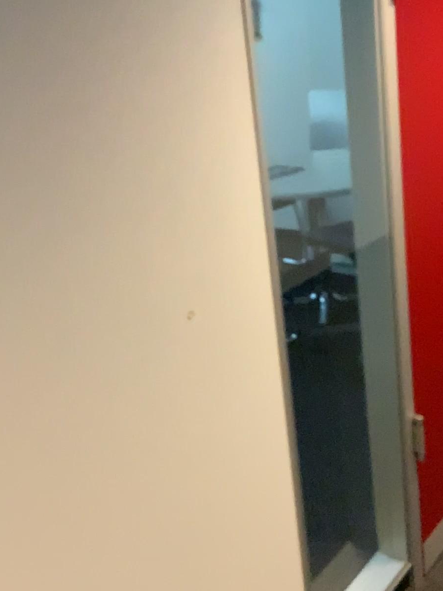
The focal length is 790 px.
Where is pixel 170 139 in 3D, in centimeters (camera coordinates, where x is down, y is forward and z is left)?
(-24, 121, 8)

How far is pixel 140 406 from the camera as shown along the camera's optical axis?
1241 mm

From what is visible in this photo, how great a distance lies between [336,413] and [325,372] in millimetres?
344

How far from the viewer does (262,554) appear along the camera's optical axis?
1550mm

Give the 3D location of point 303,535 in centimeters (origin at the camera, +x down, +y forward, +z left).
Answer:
(71, 237, -24)

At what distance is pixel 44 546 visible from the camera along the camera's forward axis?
1126mm

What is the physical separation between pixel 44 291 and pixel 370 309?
100 cm

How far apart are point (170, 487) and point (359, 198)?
80 centimetres

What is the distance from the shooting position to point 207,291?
1.32 meters

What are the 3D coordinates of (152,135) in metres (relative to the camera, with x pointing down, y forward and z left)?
(-0.24, 1.18, 0.10)

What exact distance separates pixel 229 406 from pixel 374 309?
599 mm

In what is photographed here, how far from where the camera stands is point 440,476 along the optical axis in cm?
224

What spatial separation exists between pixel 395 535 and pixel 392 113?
1.11m

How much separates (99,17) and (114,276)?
0.36 metres

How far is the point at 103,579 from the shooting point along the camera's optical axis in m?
1.22

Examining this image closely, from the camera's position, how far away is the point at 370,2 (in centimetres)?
165

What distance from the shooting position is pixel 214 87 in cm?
127

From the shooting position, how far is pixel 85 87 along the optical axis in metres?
1.07
